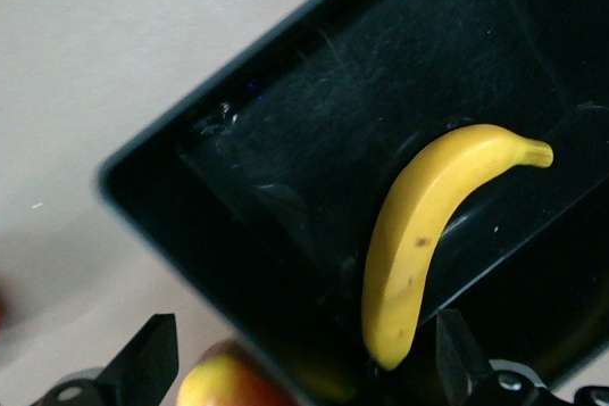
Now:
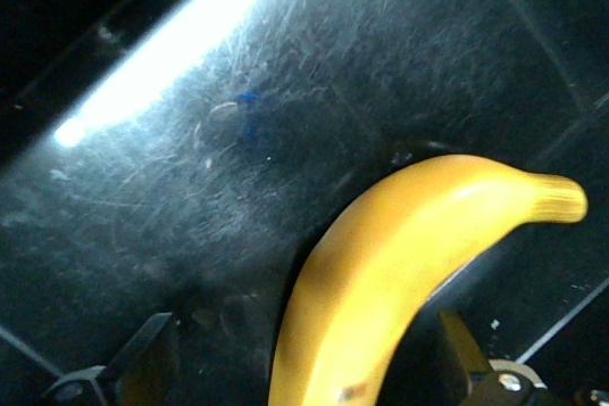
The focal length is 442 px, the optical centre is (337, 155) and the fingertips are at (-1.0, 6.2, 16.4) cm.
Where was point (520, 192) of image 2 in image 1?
[517, 146]
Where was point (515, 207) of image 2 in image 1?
[514, 154]
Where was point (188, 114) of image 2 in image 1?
[340, 90]
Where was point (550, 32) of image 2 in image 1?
[542, 59]
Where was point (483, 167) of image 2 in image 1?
[499, 130]
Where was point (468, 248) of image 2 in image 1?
[488, 172]
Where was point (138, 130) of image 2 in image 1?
[313, 97]
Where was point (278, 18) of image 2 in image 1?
[394, 41]
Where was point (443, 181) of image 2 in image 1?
[478, 136]
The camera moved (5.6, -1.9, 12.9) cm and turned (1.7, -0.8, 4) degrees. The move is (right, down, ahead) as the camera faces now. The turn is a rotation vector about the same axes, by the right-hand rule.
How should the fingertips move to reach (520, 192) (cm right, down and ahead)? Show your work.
Same point in image 1: (517, 146)
Lens distortion: small
Without the rotation = (517, 146) rotated by (-1.7, 0.8, -4) degrees = (524, 146)
Disparity in y = 146 - 192 = -46 px
Pixels from centre = 146 - 155 = -9 px
Depth = (focal length * move down - pixels from centre * move ahead) / disparity = (442 * (-1.9) - (-9) * 12.9) / (-46) = (-839.8 - (-116.1)) / (-46) = -723.7 / (-46) = 15.7 cm
Right of the camera = (x - centre x) * depth / focal length = (520 - 337) * 15.7 / 442 = 6.5 cm
Down from the camera = (y - centre y) * depth / focal length = (192 - 155) * 15.7 / 442 = 1.3 cm
Offset = (right, down, depth) - fingertips = (6.5, 1.3, 15.7) - (-1.0, 6.2, 16.4) = (7.5, -4.9, -0.7) cm
Between the fingers? no
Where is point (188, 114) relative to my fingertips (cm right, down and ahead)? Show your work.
Same point in image 1: (340, 90)
Lens distortion: small
Without the rotation = (340, 90) rotated by (-1.7, 0.8, -4) degrees = (342, 103)
Disparity in x = 342 - 188 = 154 px
Pixels from centre = 342 - 337 = 5 px
Depth = (focal length * move right - pixels from centre * move ahead) / disparity = (442 * 5.6 - 5 * 12.9) / 154 = (2475.2 - 64.5) / 154 = 2410.7 / 154 = 15.7 cm
Right of the camera = (x - centre x) * depth / focal length = (188 - 337) * 15.7 / 442 = -5.3 cm
Down from the camera = (y - centre y) * depth / focal length = (114 - 155) * 15.7 / 442 = -1.5 cm
Offset = (right, down, depth) - fingertips = (-5.3, -1.5, 15.7) - (-1.0, 6.2, 16.4) = (-4.3, -7.7, -0.7) cm
Between the fingers? no
